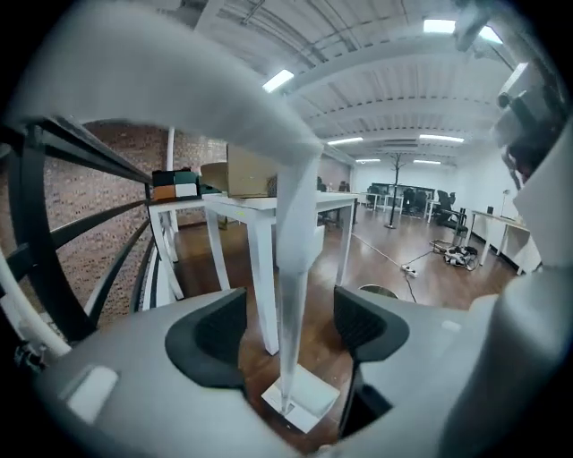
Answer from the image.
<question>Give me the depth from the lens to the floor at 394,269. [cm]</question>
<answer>123.1 centimetres</answer>
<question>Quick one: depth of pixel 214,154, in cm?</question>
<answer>244.5 centimetres</answer>
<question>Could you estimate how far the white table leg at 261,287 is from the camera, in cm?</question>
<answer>38.7 centimetres</answer>
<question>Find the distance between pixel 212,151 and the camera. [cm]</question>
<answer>240.7 centimetres</answer>
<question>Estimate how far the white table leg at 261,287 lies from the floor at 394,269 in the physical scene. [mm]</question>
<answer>1536 millimetres</answer>
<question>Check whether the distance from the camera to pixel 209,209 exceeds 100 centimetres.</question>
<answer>No</answer>
